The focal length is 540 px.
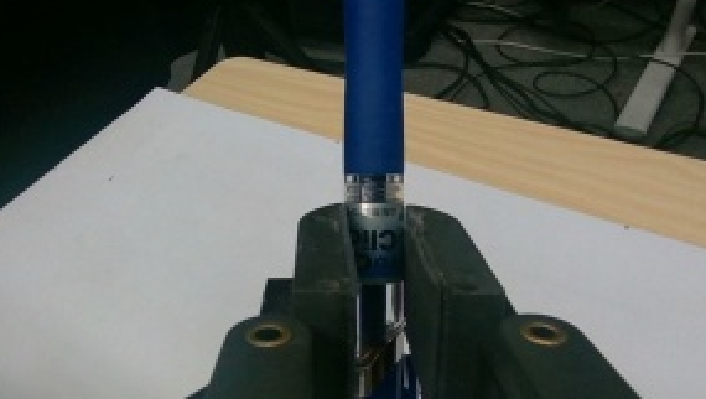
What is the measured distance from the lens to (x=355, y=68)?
89 millimetres

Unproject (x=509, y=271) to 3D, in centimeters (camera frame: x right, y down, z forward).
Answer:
(8.6, 4.0, 30.0)

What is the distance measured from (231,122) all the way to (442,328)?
0.387 metres

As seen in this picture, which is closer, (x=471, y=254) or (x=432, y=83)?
(x=471, y=254)

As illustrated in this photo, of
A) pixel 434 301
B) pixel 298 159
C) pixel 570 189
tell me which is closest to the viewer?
pixel 434 301

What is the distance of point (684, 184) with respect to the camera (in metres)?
0.351

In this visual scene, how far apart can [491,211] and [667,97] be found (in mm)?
1358

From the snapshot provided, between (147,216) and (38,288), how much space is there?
0.082 m

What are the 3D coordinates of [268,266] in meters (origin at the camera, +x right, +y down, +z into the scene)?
(-0.051, 0.041, 0.324)

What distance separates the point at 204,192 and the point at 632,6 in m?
1.834

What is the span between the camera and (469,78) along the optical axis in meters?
1.634

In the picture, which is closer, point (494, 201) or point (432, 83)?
point (494, 201)

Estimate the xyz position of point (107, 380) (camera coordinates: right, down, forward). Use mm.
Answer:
(-133, 98, 282)

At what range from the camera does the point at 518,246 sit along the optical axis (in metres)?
0.311

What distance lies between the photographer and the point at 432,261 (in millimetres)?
80

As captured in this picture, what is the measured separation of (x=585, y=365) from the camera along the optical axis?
0.062 metres

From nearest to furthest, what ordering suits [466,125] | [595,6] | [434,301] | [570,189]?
[434,301]
[570,189]
[466,125]
[595,6]

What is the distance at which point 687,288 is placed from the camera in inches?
10.98

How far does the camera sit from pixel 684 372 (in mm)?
249

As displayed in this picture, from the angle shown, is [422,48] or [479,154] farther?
[422,48]

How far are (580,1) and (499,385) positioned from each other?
6.730 ft

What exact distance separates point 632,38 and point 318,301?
1859 mm

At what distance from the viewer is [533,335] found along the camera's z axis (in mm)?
68
